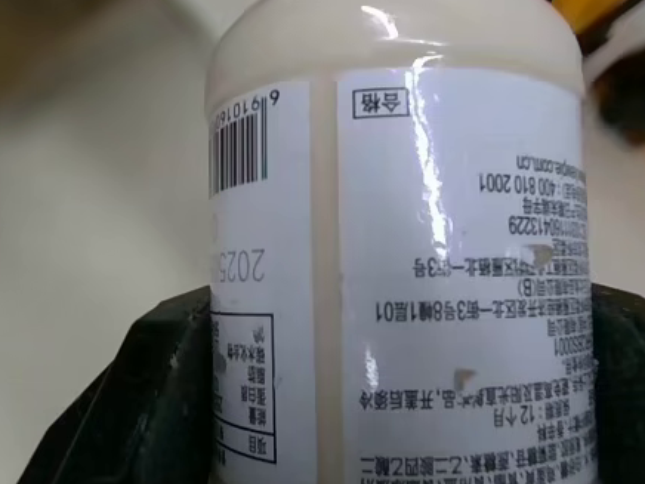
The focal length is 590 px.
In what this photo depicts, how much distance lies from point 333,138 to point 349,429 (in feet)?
0.11

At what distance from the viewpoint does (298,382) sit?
0.218ft

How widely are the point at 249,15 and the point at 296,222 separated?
0.108ft

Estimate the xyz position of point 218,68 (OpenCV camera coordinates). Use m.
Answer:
(-0.015, -0.025, 0.083)

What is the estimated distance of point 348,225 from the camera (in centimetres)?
6.6

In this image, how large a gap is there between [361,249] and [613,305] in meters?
0.04

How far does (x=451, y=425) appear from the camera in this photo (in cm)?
6.3

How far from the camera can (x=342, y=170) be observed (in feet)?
0.22

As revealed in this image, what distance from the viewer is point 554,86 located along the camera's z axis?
75 millimetres

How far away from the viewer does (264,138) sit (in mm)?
73

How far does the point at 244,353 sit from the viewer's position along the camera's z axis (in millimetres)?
72

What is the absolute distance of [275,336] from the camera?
0.07 m

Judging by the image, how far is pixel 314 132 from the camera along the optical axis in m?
0.07

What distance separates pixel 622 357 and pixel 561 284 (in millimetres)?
13

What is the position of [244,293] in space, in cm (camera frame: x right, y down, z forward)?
(-1.0, 0.6, 7.3)

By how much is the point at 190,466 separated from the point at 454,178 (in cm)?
4.9

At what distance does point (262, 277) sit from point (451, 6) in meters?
0.04

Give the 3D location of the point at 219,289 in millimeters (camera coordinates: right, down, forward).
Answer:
(-14, 6, 78)
